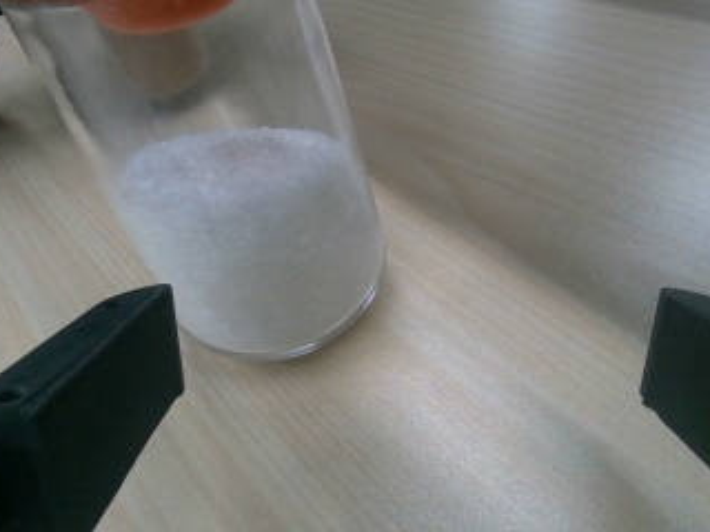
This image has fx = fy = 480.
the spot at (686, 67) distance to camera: 19.9 cm
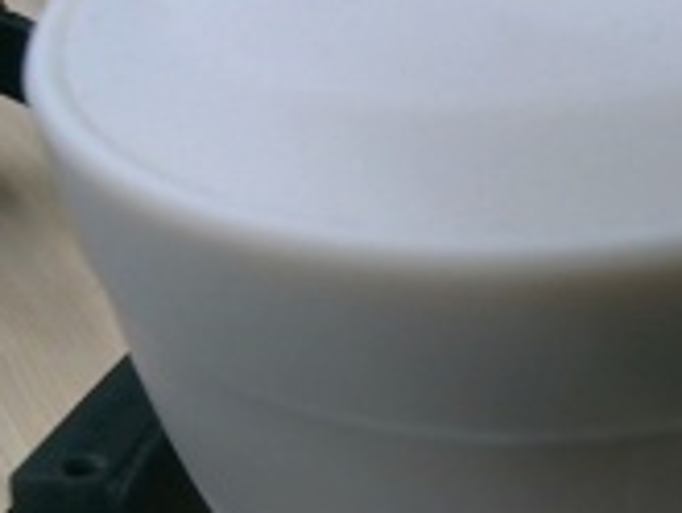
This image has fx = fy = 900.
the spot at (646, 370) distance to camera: 4.3 cm
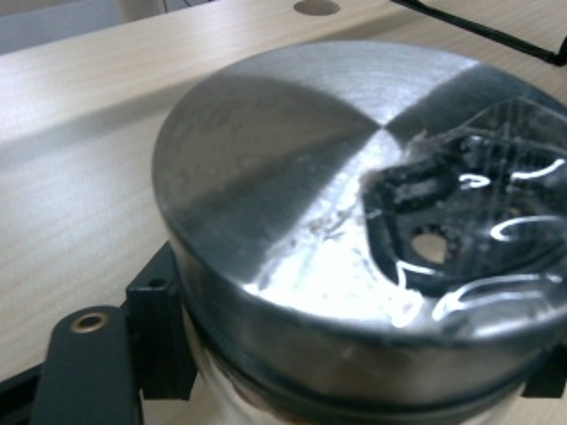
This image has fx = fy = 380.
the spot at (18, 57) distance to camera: 32.3 cm
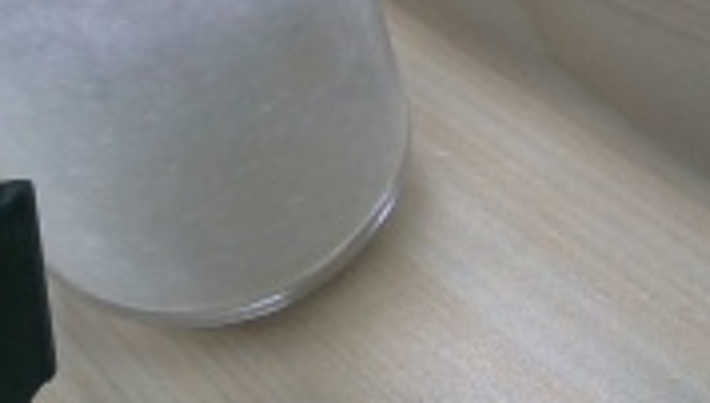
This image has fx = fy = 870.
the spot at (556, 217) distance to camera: 14.1 cm
